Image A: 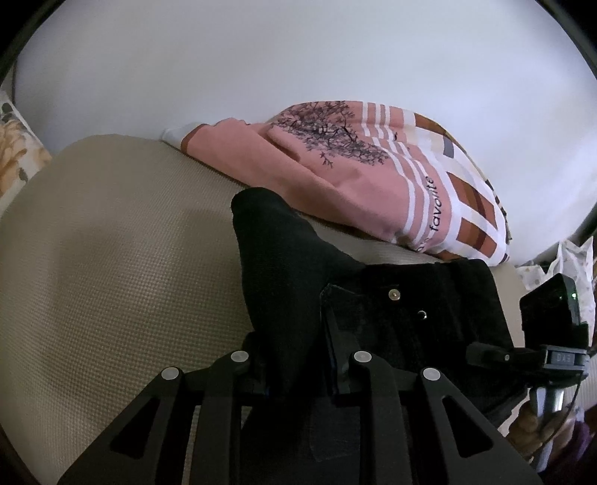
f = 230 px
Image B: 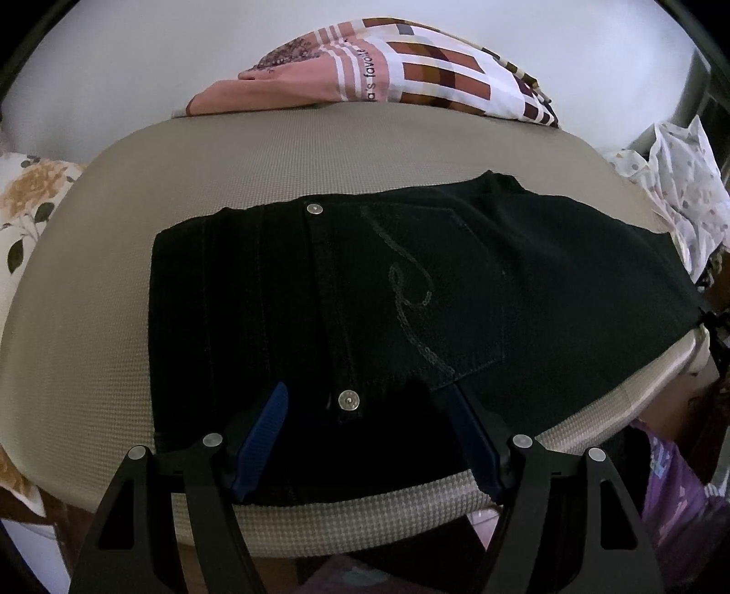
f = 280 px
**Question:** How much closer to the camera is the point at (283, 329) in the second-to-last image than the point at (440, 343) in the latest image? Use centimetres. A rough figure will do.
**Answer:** 5 centimetres

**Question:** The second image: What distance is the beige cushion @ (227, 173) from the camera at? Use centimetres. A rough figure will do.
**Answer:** 26 centimetres

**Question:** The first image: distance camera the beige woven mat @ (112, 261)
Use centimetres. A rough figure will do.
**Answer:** 15 centimetres

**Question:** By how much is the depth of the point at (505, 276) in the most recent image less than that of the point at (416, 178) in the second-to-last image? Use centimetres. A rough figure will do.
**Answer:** 8 centimetres

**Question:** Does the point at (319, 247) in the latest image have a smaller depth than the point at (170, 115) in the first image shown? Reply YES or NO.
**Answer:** YES

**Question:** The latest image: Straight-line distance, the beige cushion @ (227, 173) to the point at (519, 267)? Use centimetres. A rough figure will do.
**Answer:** 29 centimetres

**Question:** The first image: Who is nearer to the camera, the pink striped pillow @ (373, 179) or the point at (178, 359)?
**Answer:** the point at (178, 359)

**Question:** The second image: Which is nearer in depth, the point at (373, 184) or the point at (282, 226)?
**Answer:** the point at (282, 226)

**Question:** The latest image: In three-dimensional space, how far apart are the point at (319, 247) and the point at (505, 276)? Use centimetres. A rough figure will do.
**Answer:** 12 centimetres

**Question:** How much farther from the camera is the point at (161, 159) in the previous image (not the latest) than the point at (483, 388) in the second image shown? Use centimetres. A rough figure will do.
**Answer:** 12 centimetres

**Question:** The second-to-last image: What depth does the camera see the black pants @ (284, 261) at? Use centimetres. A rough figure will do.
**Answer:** 11 centimetres

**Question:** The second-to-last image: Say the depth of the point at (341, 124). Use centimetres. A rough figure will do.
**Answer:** 32 centimetres

